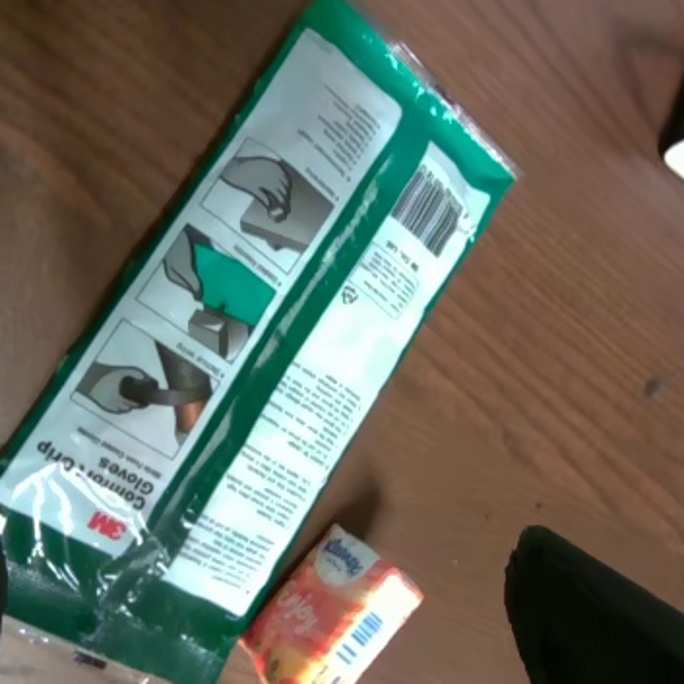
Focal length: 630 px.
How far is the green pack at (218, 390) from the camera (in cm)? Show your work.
Actual size ≈ 30.4 cm
Opposite edges: (62, 636), (421, 72)
Apparent size = √((421 − 62)² + (636 − 72)²) = 669 px
Depth = focal length × actual size ÷ apparent size = 630 × 30.4 ÷ 669 = 28.6 cm
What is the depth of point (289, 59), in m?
0.275
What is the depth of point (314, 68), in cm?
28.0
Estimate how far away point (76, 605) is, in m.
0.262
